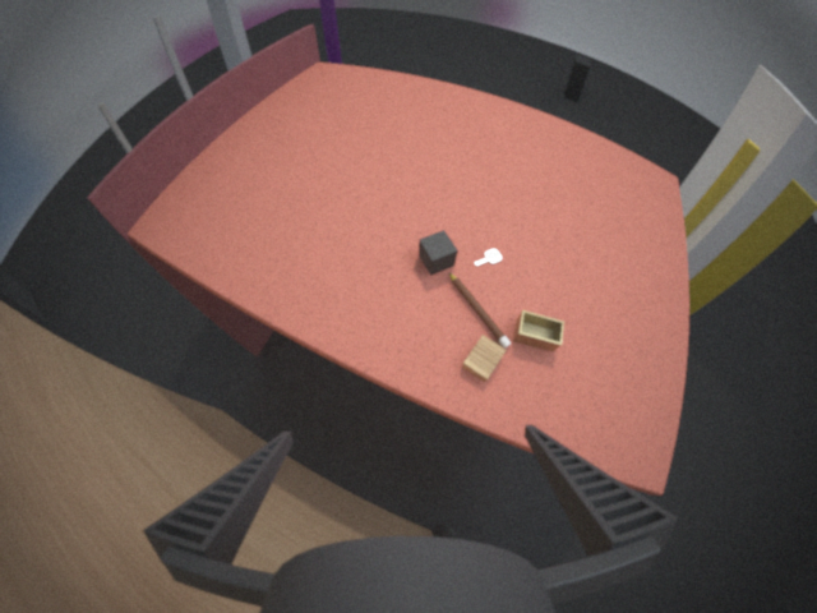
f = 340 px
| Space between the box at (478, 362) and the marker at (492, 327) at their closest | 0.6 centimetres |
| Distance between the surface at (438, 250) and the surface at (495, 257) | 10.7 centimetres |
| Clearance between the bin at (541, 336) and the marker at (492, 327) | 0.7 centimetres |
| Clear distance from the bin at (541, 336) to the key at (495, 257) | 10.1 centimetres |
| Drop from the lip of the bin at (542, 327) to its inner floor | 3.0 centimetres |
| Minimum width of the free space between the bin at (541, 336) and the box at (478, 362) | 2.6 centimetres |
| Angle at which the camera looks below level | 64 degrees |
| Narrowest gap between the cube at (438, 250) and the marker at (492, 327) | 1.0 centimetres |
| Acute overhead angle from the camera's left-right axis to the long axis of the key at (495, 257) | 26 degrees |
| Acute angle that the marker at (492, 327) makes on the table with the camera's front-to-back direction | 34 degrees |
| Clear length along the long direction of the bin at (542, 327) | 6.0 centimetres |
